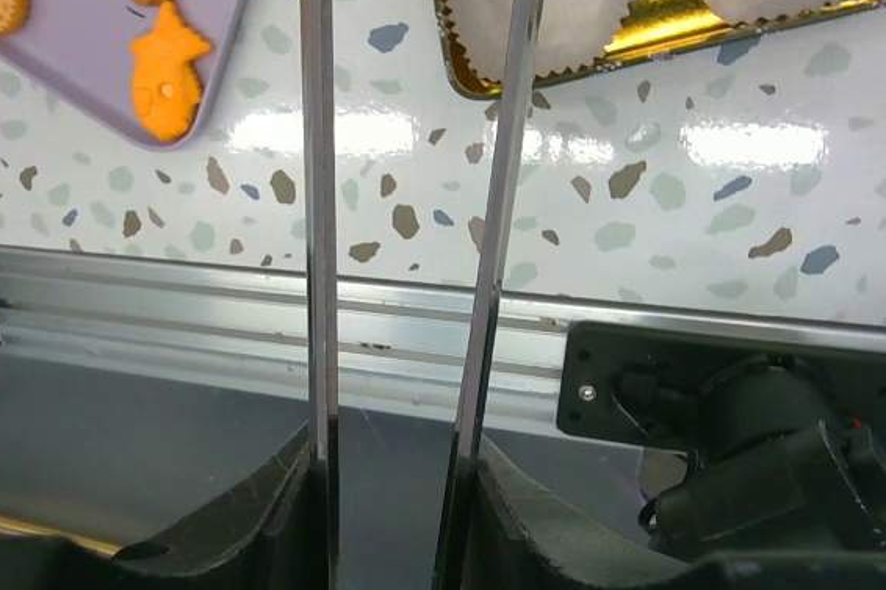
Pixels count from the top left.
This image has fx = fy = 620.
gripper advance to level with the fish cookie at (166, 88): 9 inches.
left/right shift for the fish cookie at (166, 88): Left: 5 inches.
